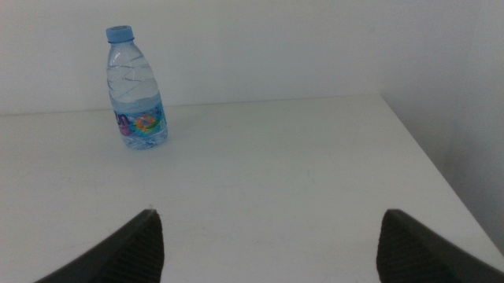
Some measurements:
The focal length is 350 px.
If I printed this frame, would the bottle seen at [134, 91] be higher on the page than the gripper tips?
yes
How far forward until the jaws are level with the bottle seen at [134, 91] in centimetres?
36.8cm
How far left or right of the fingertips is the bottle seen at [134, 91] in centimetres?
left by 16.4cm
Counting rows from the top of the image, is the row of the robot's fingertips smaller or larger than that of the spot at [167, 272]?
smaller
